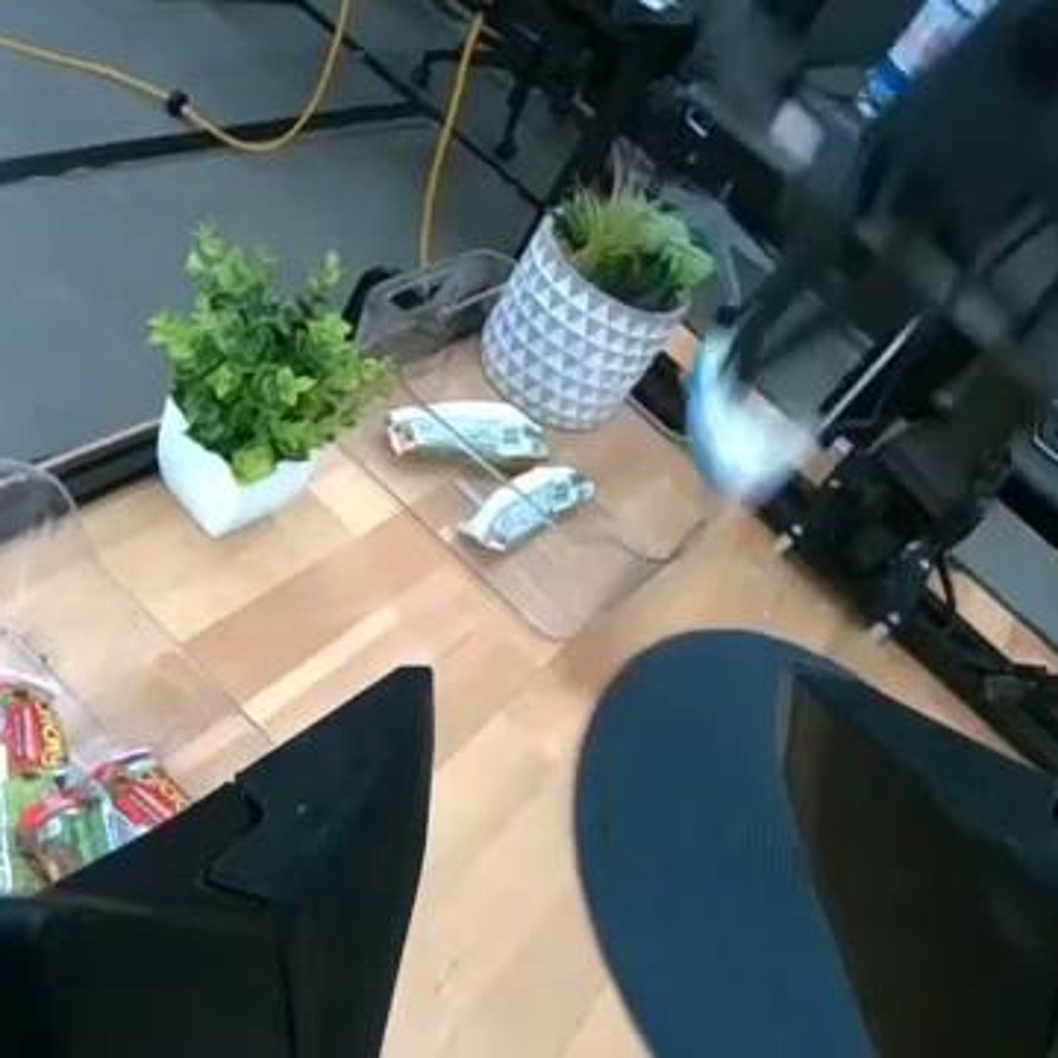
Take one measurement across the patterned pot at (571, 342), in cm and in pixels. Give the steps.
Physical span ≈ 12.5 cm
Opposite edges: (502, 291), (633, 381)
Span in pixels = sqrt((633 - 502)^2 + (381 - 291)^2) = 159 px
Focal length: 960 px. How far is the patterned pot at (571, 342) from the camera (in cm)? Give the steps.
Distance = focal length * physical span / span in pixels = 960 * 12.5 / 159 = 75.5 cm
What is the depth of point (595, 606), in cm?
67.4
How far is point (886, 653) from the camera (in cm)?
80.3
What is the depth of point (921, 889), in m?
0.07
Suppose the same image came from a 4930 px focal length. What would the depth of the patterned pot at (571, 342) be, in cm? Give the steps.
Distance = focal length * physical span / span in pixels = 4930 * 12.5 / 159 = 387.6 cm
